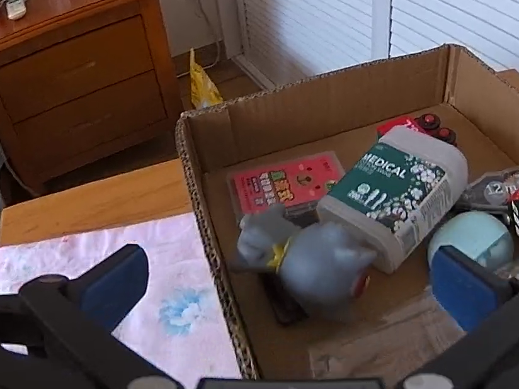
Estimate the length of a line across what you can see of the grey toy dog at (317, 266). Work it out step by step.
Real size ≈ 7.2 cm
Opposite edges: (238, 239), (365, 283)
Size in pixels = √((365 − 238)² + (283 − 239)²) = 134 px
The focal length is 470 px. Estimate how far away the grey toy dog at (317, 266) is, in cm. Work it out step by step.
Depth = focal length × real size ÷ size in pixels = 470 × 7.2 ÷ 134 = 25.3 cm
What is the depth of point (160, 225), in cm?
35.5
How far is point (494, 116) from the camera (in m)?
0.368
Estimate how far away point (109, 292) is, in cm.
11.1
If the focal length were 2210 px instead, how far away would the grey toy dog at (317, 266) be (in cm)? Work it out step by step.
Depth = focal length × real size ÷ size in pixels = 2210 × 7.2 ÷ 134 = 118.7 cm
